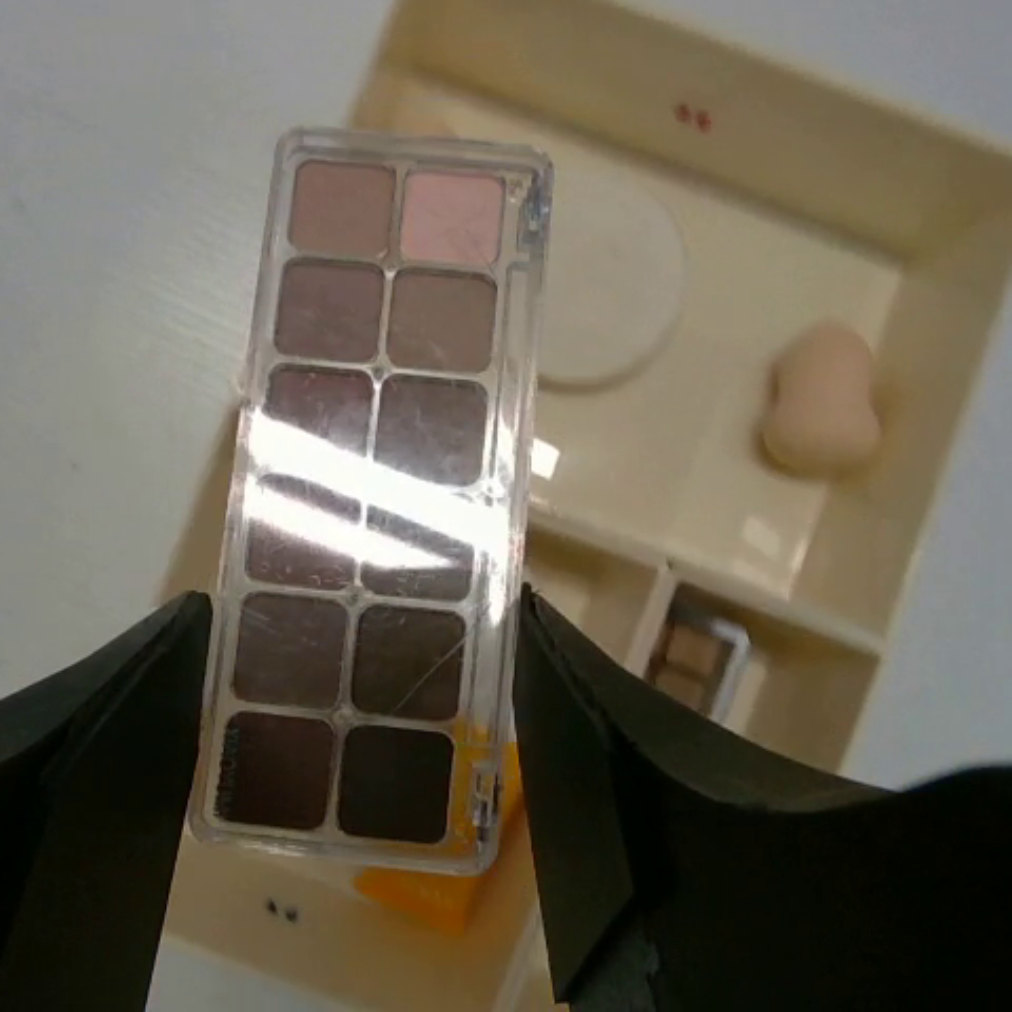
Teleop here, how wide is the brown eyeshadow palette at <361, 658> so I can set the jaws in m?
about 0.051 m

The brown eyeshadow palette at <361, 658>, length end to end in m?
about 0.124 m

